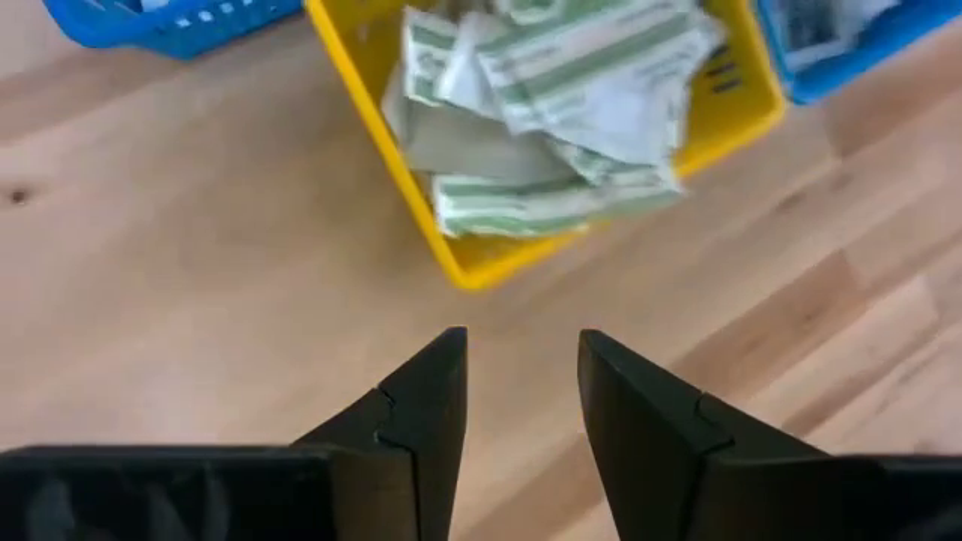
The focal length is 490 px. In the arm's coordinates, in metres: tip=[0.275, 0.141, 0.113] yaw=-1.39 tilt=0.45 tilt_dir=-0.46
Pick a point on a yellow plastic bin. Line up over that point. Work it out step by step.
Yellow plastic bin: at (496, 256)
Spot straight below the gripper: (437, 319)
Error right in the image ≈ 0.011 m
Error up in the image ≈ 0.026 m
Image right, in the arm's axes = (cos(yaw), sin(yaw)) = (cos(-1.39), sin(-1.39)) = (0.180, -0.984)
Image up, in the arm's axes = (-sin(yaw), cos(yaw)) = (0.984, 0.180)
Move = error right × image right + error up × image up = 0.011 × (0.180, -0.984) + 0.026 × (0.984, 0.180) = (0.028, -0.006) m
Target = tip + move = (0.275, 0.141) + (0.028, -0.006) = (0.303, 0.135) m
Length of the move = √(0.028² + (-0.006)²) = 0.029 m
Lined up before the move (within 0.02 m)? 0.029 ≥ 0.02, so no
